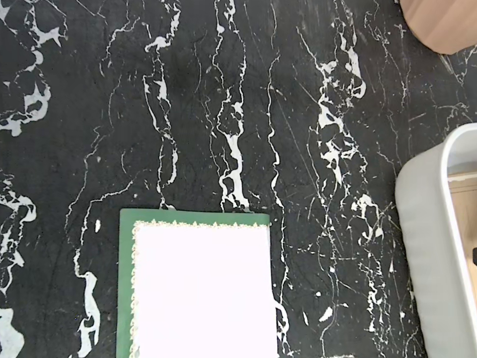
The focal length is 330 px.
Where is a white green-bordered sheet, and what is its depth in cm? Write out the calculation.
Location: (197, 350)
Edge pixels: (117, 347), (276, 345)
Apparent size = √((276 − 117)² + (347 − 345)²) = 159 px
Real size ≈ 11.7 cm
Distance from the camera = focal length × real size / apparent size = 330 × 11.7 / 159 = 24.3 cm
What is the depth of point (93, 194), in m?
0.238
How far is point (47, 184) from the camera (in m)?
0.230
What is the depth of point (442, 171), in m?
0.262
